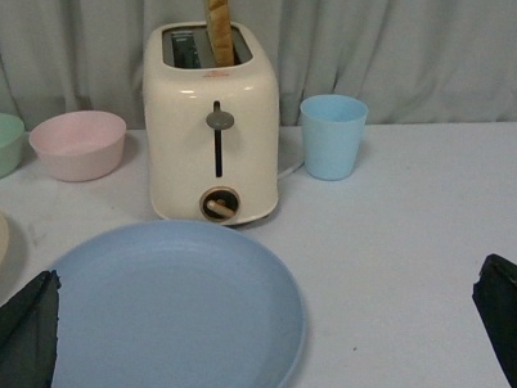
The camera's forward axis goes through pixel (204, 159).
Express the location of the toaster relative to the camera as a 3D vector in centimetres, with the axes being x right, y down, z forward. (0.6, -3.6, 44.5)
What is the position of the blue cup in centimetres, measured from the camera along the axes x right, y down, z forward? (14.5, -2.2, 57.3)
